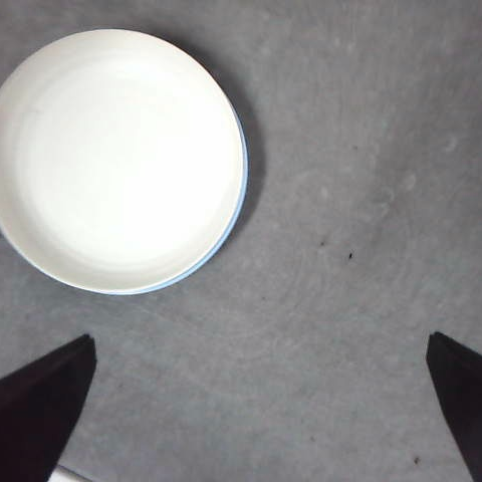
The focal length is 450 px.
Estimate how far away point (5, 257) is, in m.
0.39
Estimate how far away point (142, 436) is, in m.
0.37
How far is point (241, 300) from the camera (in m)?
0.37
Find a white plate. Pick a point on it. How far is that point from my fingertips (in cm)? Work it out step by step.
Where the fingertips would meet: pixel (264, 348), depth ≈ 12.3 cm
White plate: pixel (109, 158), depth ≈ 37.2 cm
Forward = object depth - fingertip depth = 37.2 - 12.3 = 24.9 cm
Right of the fingertips ≈ -12.5 cm
Down from the fingertips ≈ -9.7 cm
Distance = √(forward² + right² + down²) = √(24.9² + (-12.5)² + (-9.7)²) = 29.5 cm
